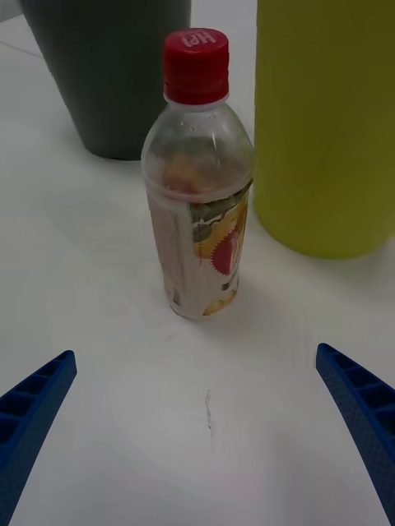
plastic bottle pixel: (198,214)
pixel of the gray bin: (106,74)
